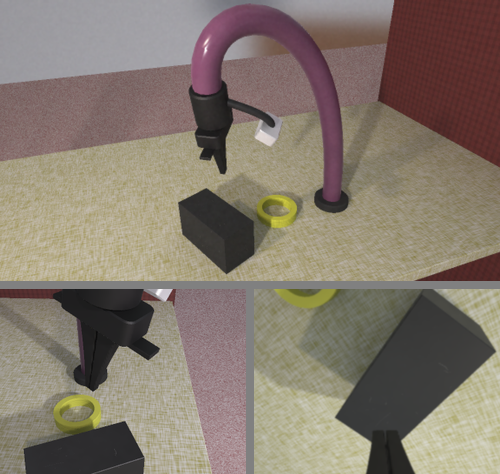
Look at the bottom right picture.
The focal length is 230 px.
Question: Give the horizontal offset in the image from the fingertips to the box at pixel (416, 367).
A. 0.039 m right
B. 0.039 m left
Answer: A

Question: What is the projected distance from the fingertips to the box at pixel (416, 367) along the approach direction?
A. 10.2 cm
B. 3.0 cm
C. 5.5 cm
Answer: A

